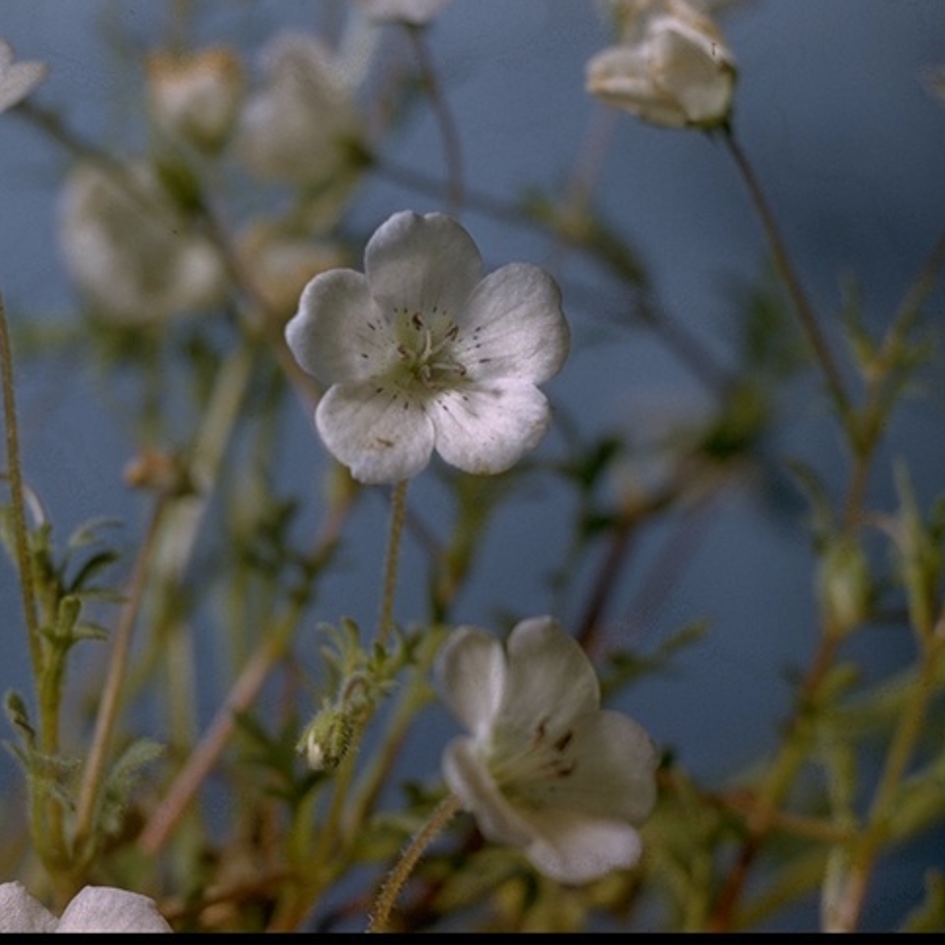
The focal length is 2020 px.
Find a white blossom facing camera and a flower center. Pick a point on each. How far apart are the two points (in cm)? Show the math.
White blossom facing camera: at (430, 352), depth ≈ 16.5 cm
Flower center: at (532, 764), depth ≈ 16.0 cm
Offset across the image ≈ 3.4 cm
Depth offset = 16.5 − 16.0 = 0.5 cm
Total distance = √(offset across the image² + depth offset²) = √(3.4² + 0.5²) = 3.4 cm
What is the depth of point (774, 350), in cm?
27.2
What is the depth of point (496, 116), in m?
0.259
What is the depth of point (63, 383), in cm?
27.6
